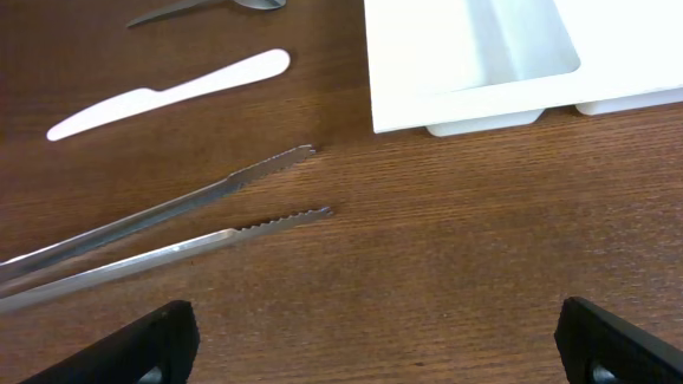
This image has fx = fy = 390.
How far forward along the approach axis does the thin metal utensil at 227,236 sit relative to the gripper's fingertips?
Roughly 3.9 inches.
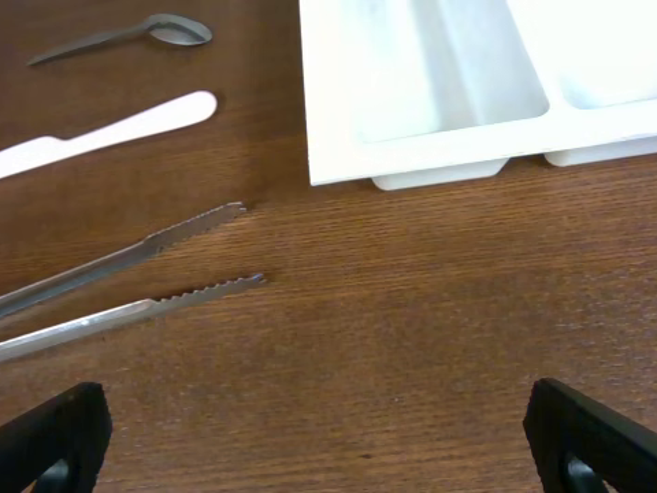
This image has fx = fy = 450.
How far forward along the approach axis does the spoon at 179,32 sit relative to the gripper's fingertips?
Roughly 9.8 inches.
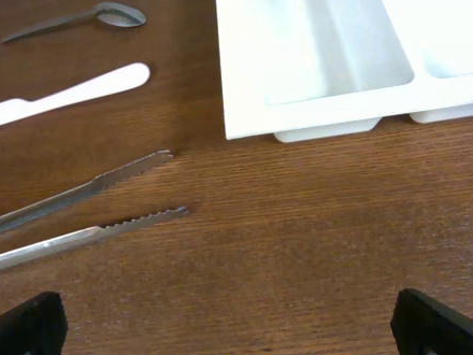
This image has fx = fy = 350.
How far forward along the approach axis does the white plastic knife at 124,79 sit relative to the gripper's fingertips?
Roughly 7.6 inches.
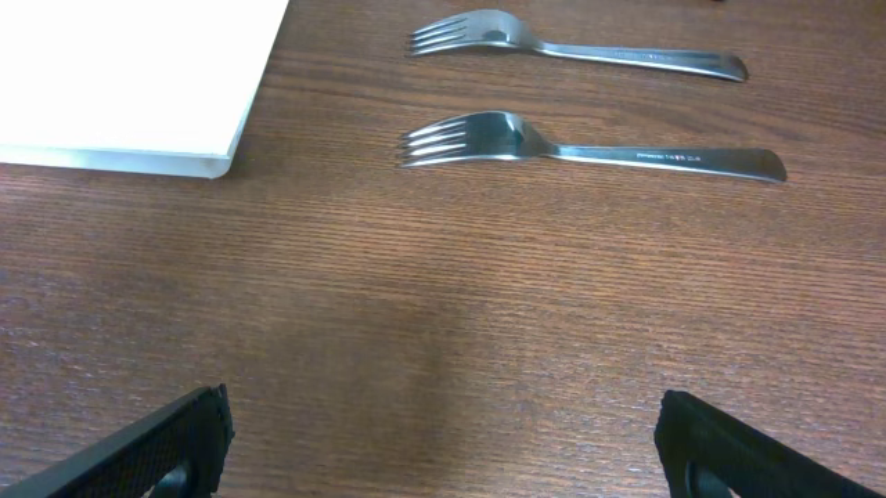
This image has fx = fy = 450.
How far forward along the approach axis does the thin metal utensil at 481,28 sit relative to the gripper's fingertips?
Roughly 8.1 inches.
